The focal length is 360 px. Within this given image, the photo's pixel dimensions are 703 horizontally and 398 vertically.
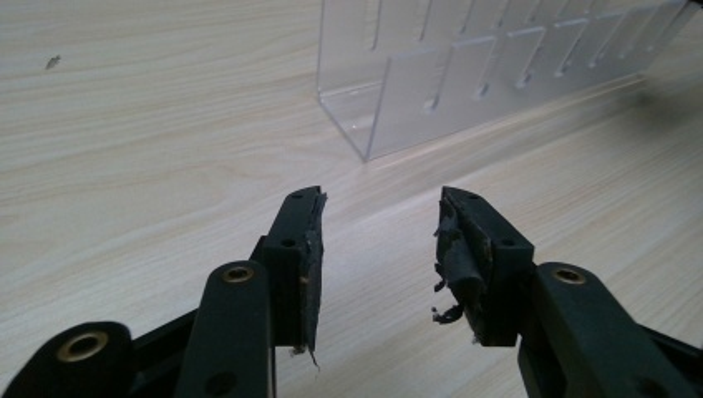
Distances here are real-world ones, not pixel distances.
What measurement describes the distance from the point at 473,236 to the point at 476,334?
0.074ft

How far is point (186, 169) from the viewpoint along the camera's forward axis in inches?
7.61

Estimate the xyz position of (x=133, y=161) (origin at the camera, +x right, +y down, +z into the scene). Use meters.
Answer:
(-0.117, -0.020, 0.192)

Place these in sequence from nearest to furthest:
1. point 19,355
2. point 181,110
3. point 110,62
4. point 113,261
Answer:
point 19,355, point 113,261, point 181,110, point 110,62

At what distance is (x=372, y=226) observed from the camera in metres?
0.19

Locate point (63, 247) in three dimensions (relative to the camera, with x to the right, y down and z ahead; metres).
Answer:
(-0.127, 0.021, 0.158)

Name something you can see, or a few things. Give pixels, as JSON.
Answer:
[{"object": "clear rack", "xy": [489, 75]}]

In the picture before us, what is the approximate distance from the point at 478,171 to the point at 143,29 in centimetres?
26.8

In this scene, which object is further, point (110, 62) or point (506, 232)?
point (110, 62)

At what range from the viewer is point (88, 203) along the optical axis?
173mm

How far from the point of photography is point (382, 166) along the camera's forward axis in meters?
0.21

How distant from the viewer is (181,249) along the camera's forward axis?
16.5cm

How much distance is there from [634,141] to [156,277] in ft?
1.06

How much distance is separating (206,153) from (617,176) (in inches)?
10.26

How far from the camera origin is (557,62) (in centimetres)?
23.2

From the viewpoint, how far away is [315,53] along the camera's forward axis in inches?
11.05

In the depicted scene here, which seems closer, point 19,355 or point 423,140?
point 19,355

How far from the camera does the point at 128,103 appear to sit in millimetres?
219
